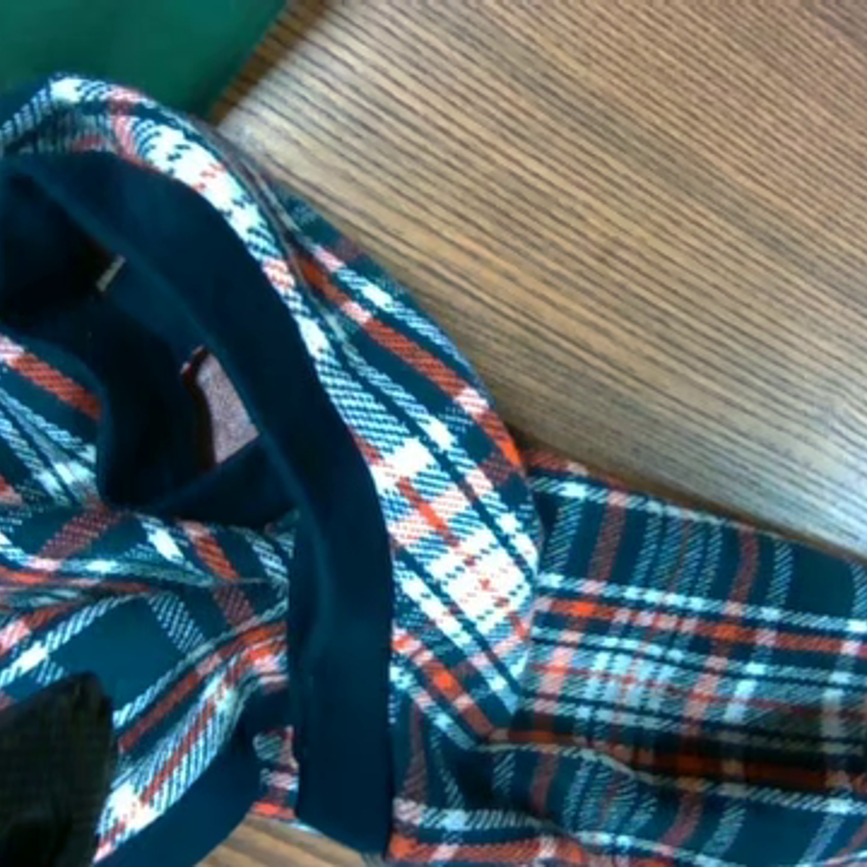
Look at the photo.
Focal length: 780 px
The green garment at (167, 46), compared to the plaid garment at (644, 651), appears on the left side in the image.
Looking at the image, the plaid garment at (644, 651) is positioned relative to the green garment at (167, 46) in this vertical direction: down.
